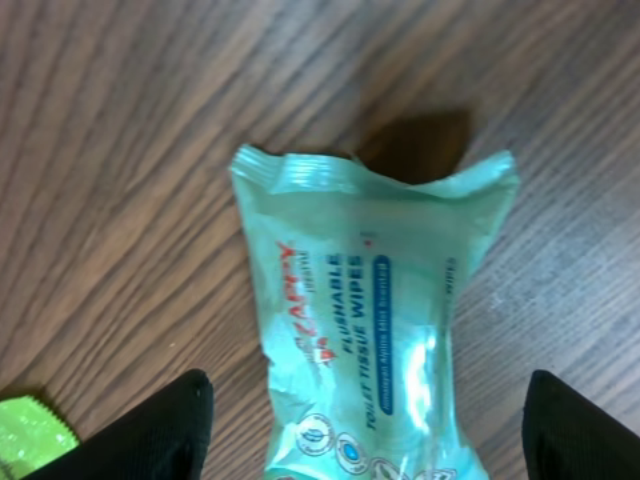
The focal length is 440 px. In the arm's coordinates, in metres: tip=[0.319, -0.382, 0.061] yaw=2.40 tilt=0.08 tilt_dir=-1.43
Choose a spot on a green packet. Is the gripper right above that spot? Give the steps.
Green packet: at (367, 244)
Spot straight below the gripper: (364, 325)
Error right in the image ≈ 0.000 m
Error up in the image ≈ 0.023 m
Image right, in the arm's axes = (cos(yaw), sin(yaw)) = (cos(2.40), sin(2.40)) = (-0.737, 0.675)
Image up, in the arm's axes = (-sin(yaw), cos(yaw)) = (-0.675, -0.737)
Move = error right · image right + error up · image up = 0.000 · (-0.737, 0.675) + 0.023 · (-0.675, -0.737) = (-0.016, -0.017) m
New position = tip + move = (0.319, -0.382) + (-0.016, -0.017) = (0.303, -0.399) m
Distance to move = √((-0.016)² + (-0.017)²) = 0.023 m
Lined up (within 0.02 m)? 0.023 ≥ 0.02, so no
